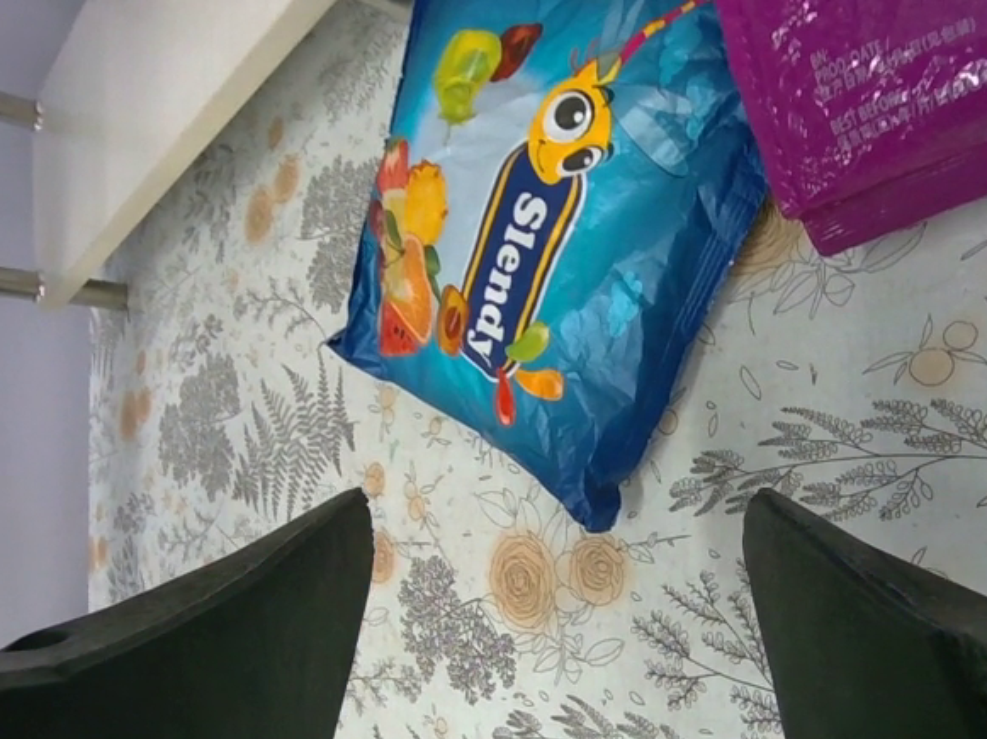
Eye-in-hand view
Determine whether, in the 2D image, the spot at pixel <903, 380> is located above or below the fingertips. above
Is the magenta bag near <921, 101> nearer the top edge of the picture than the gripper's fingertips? yes
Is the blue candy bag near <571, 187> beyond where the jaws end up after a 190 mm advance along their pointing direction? no
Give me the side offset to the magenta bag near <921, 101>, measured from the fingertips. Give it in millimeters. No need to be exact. 75 mm to the right
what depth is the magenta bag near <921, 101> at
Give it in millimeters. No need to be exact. around 150 mm
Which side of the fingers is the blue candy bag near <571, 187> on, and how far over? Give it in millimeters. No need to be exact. 4 mm to the right
